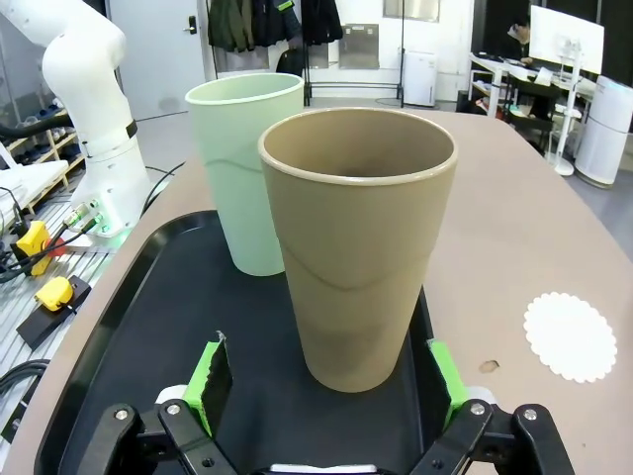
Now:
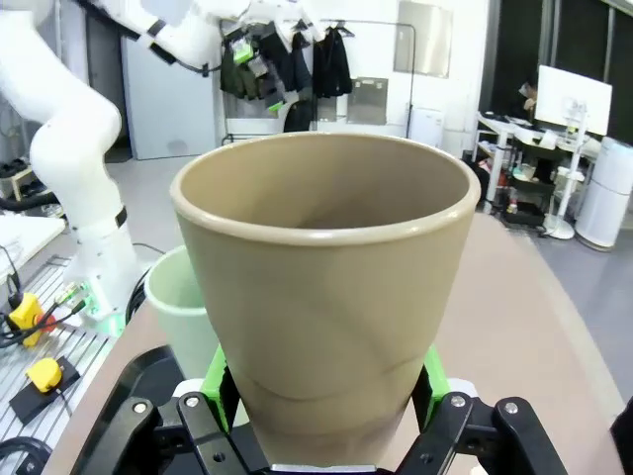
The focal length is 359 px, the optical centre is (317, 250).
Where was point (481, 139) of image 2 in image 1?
[475, 78]
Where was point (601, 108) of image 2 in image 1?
[595, 48]
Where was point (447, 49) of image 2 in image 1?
out of view
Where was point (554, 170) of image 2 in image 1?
[551, 107]
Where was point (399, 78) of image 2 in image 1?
[389, 23]
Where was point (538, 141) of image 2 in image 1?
[533, 78]
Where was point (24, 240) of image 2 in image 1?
[27, 183]
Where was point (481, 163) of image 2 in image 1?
[477, 102]
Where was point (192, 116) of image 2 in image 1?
[183, 73]
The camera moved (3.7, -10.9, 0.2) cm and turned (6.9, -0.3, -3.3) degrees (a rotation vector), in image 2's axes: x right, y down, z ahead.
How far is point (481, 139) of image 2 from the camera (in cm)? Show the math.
Same point in image 1: (475, 78)
Lens distortion: too large to triangulate
Depth by eye ≈ 286.7 cm
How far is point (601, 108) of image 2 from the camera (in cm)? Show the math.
Same point in image 1: (595, 48)
Lens distortion: too large to triangulate
Depth by eye ≈ 190.5 cm
